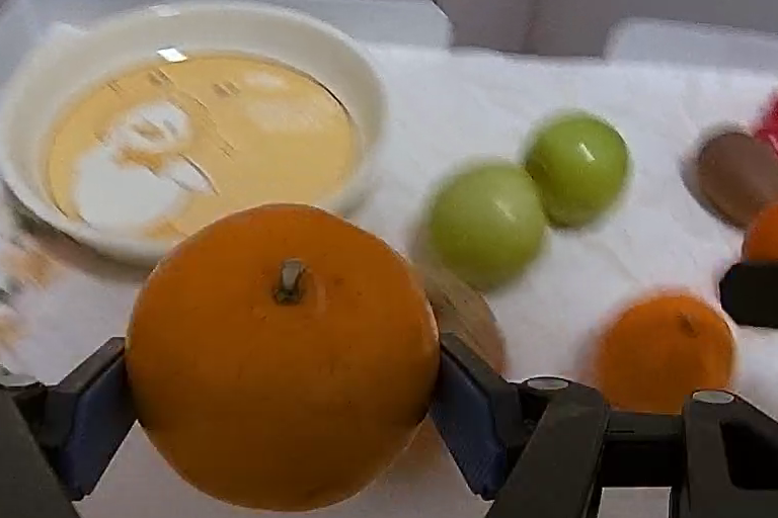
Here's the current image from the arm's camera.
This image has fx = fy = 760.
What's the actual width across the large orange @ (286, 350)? 5.5 cm
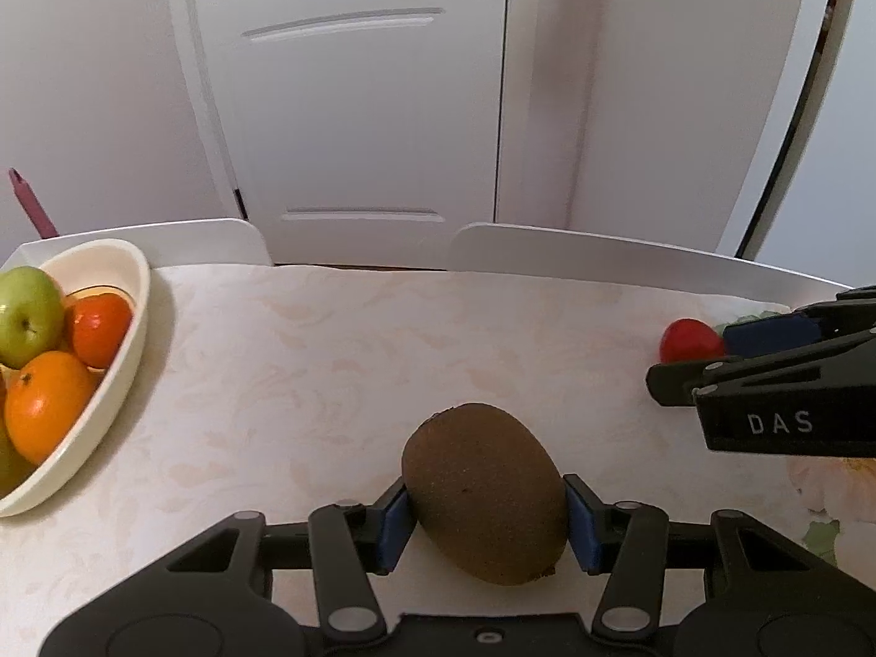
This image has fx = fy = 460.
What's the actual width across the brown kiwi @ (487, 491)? 4.5 cm
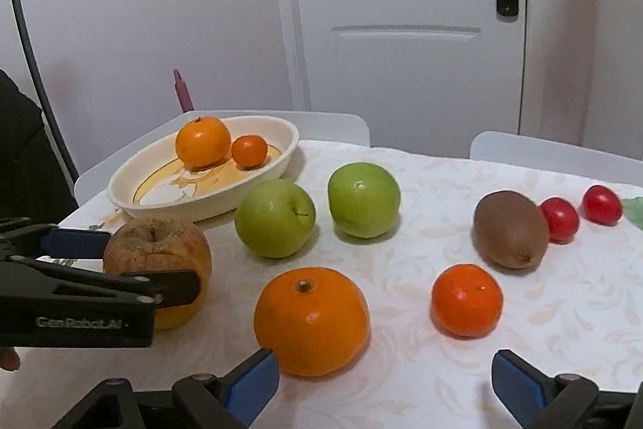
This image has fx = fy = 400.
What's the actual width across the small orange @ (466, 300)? 3.9 cm
